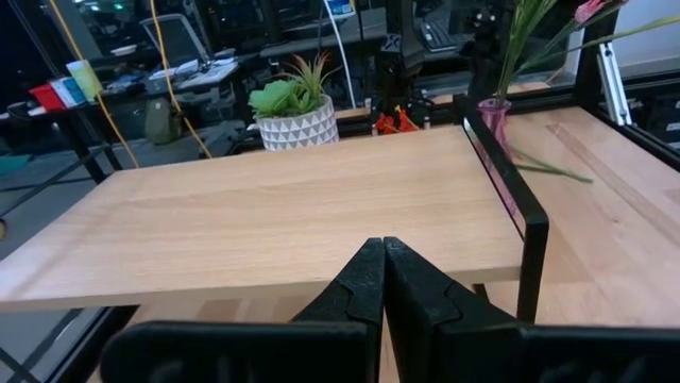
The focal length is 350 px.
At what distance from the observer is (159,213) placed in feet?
1.012

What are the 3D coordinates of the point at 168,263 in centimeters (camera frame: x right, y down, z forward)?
(-12.7, 5.0, 24.8)

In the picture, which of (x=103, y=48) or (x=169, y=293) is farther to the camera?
(x=103, y=48)

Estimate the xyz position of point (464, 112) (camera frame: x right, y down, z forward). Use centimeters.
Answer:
(11.1, -7.6, 31.4)

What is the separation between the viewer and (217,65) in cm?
214.0

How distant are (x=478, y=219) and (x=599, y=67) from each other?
0.593m

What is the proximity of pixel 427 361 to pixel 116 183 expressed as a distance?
16.50 inches

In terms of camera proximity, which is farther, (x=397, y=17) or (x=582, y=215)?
(x=397, y=17)

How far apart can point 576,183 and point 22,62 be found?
4.406 m

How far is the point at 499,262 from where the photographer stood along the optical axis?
193mm

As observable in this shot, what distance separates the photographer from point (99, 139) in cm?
336.0

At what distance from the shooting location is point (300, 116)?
53.8 centimetres

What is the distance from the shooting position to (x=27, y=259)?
284mm

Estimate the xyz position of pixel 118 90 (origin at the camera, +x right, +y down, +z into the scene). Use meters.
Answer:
(-1.268, -0.586, 1.920)

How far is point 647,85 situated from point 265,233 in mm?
811

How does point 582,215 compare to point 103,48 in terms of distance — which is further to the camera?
point 103,48

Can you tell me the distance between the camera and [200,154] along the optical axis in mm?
2793

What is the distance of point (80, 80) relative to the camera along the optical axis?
1858mm

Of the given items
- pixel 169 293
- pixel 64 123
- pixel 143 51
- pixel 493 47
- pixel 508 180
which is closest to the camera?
pixel 508 180

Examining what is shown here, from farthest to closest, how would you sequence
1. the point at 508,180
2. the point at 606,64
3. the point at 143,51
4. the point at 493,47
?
the point at 143,51, the point at 606,64, the point at 493,47, the point at 508,180

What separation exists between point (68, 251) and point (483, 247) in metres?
0.323

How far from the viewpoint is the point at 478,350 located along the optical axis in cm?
4.3

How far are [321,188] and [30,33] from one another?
4099 millimetres
